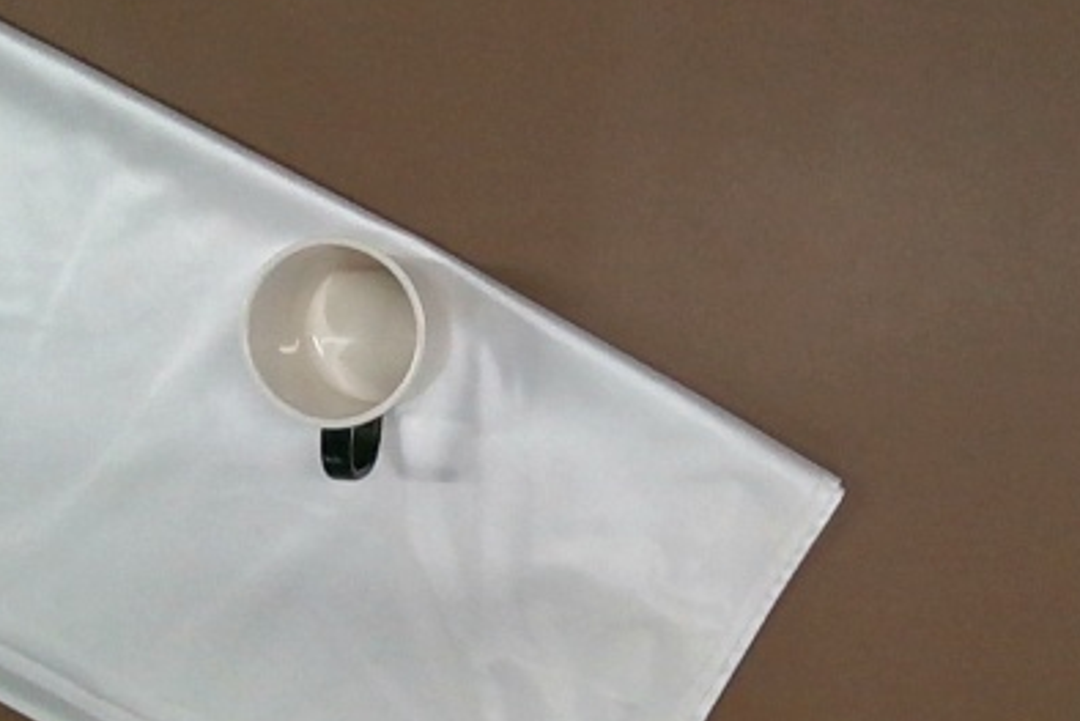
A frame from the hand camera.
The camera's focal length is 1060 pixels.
> How wide is the mug where the fingers would close on it?
~0.096 m
> Give me the depth of the mug.
~0.607 m
> What's the range from the camera to the cloth?
~0.618 m
